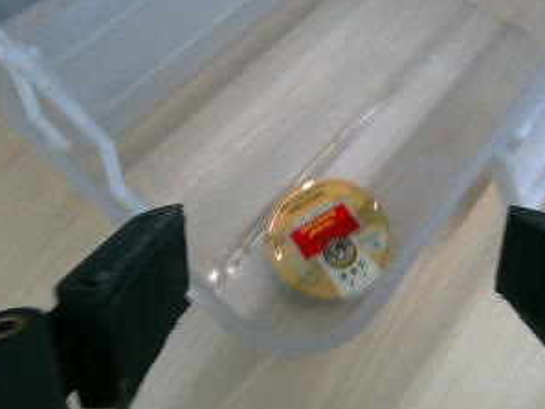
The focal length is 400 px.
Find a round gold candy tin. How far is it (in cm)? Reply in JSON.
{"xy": [329, 243], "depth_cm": 22.5}
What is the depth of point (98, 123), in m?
0.28
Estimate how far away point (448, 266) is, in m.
0.24
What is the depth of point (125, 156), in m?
0.27
